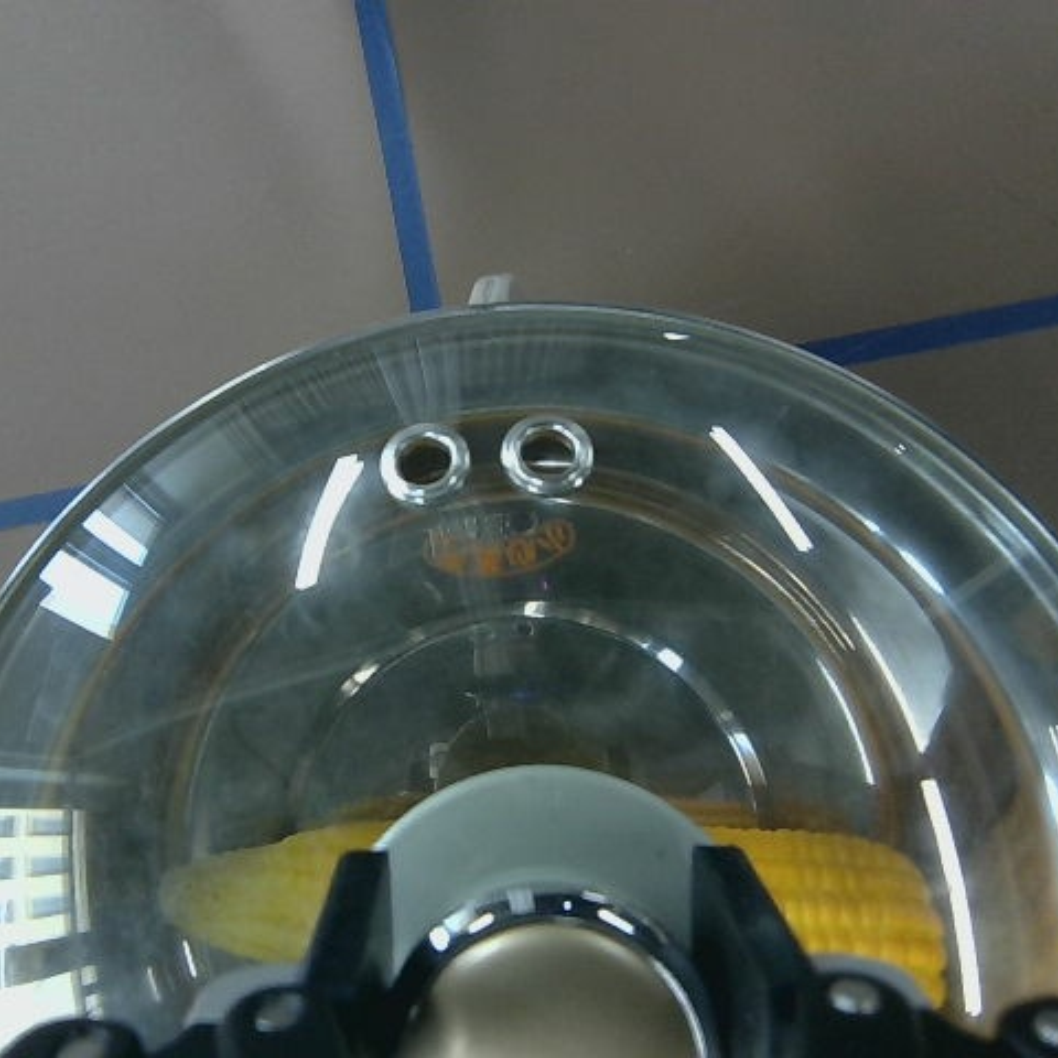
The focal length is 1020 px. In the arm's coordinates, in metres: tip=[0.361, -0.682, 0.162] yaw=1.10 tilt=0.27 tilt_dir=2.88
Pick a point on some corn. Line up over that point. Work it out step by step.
Corn: pixel (849, 893)
Spot straight below the gripper: (538, 905)
Error right in the picture ≈ 0.069 m
Error up in the picture ≈ -0.011 m
Picture right, in the arm's axes = (cos(yaw), sin(yaw)) = (cos(1.10), sin(1.10)) = (0.454, 0.891)
Picture up, in the arm's axes = (-sin(yaw), cos(yaw)) = (-0.891, 0.454)
Move = error right × picture right + error up × picture up = 0.069 × (0.454, 0.891) + (-0.011) × (-0.891, 0.454) = (0.041, 0.056) m
Target = tip + move = (0.361, -0.682) + (0.041, 0.056) = (0.402, -0.626) m
Distance to move = √(0.041² + 0.056²) = 0.069 m
Lined up to begin with (within 0.02 m)? 0.069 ≥ 0.02, so no
